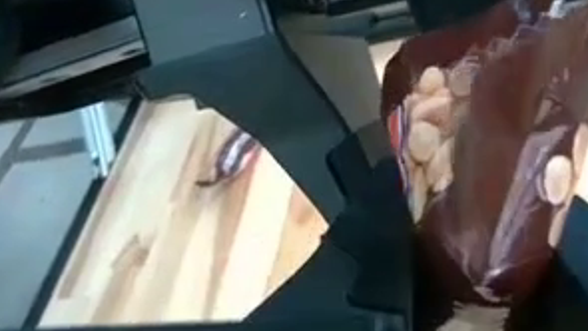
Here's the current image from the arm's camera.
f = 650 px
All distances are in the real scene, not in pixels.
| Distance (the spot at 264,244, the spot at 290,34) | 46 cm |
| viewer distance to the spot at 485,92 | 8 cm |
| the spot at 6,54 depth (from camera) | 12 cm |
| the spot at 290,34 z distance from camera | 11 cm |
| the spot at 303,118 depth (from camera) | 12 cm |
